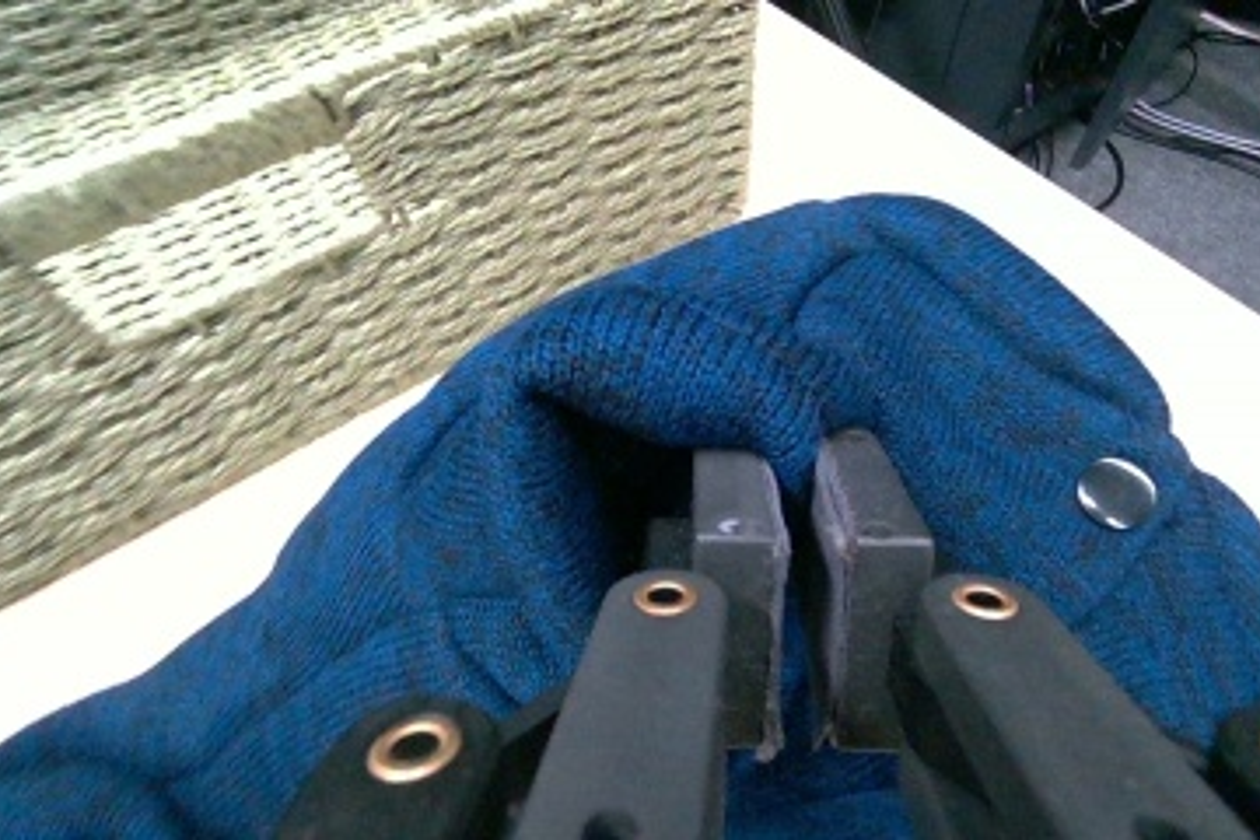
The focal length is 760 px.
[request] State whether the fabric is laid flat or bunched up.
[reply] The fabric is bunched up, with folds and a dark hollow near the gripper.
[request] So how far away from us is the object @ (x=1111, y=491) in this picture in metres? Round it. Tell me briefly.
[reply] Roughly 0.11 m.
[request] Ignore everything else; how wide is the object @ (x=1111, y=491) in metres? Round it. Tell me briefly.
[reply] Looks like 0.01 m.
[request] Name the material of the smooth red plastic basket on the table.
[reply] The basket isn't smooth red plastic; it is beige and woven from a rope-like fibre.
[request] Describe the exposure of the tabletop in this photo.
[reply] overexposed, nearly pure white
